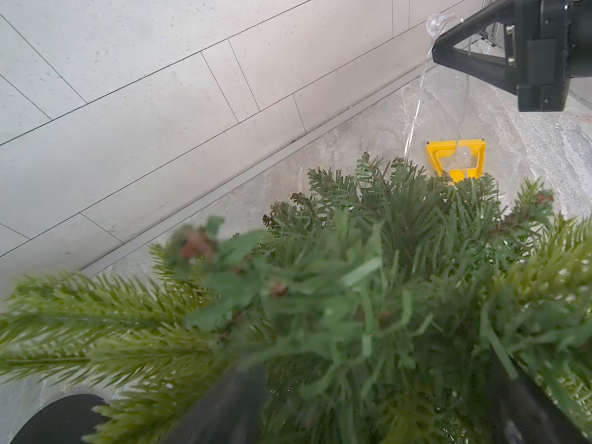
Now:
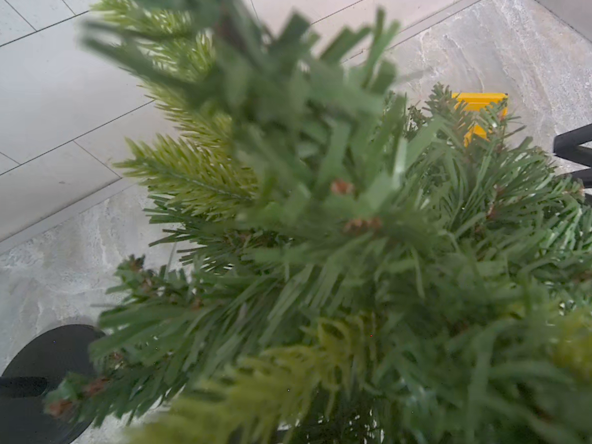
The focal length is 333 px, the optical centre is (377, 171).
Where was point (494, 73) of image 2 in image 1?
[471, 121]
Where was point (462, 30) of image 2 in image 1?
[439, 83]
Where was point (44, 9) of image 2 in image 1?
[60, 101]
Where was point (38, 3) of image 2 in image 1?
[55, 96]
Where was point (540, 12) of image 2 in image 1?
hidden
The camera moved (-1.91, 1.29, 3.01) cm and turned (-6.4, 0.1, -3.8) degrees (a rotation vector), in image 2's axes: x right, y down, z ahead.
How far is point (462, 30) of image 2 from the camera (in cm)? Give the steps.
In image 1: (439, 83)
Lens distortion: small, but non-square pixels can throw off triangulation
Estimated depth ~ 56.9 cm
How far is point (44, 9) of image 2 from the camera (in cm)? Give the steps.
In image 1: (60, 101)
Lens distortion: small, but non-square pixels can throw off triangulation
Estimated depth ~ 32.5 cm
